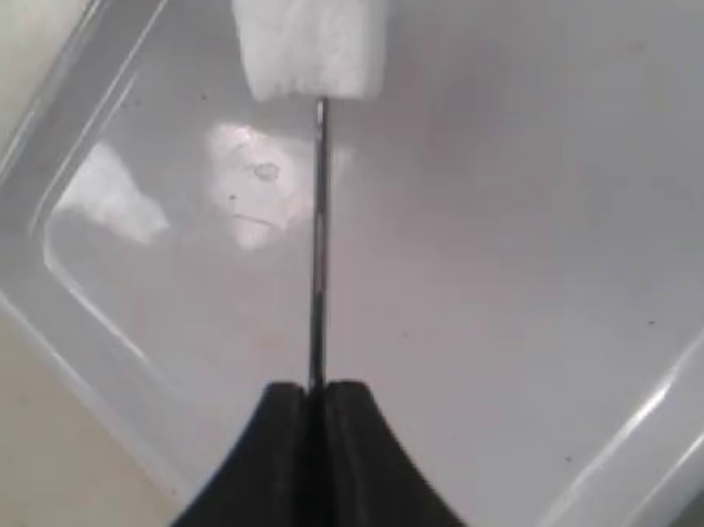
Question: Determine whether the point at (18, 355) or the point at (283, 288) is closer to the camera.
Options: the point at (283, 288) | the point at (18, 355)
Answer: the point at (283, 288)

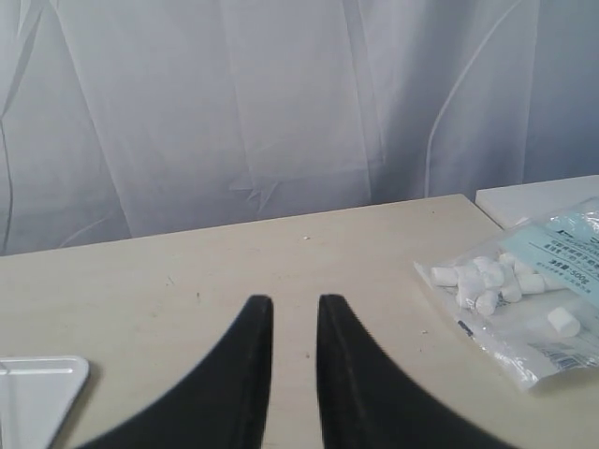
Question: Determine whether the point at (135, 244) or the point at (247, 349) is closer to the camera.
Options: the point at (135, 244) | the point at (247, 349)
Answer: the point at (247, 349)

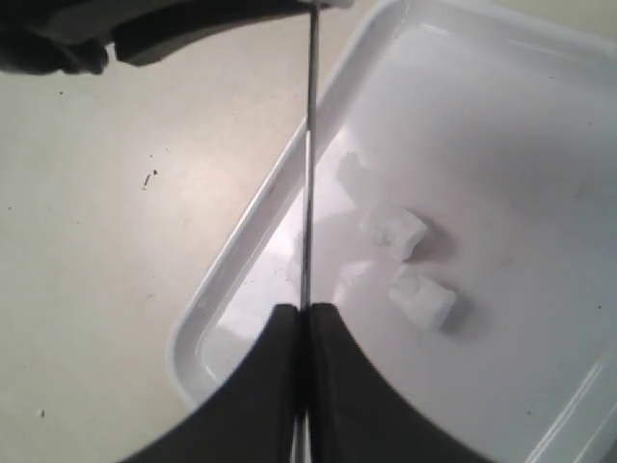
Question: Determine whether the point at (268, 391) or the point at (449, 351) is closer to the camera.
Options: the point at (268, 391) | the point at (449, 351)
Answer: the point at (268, 391)

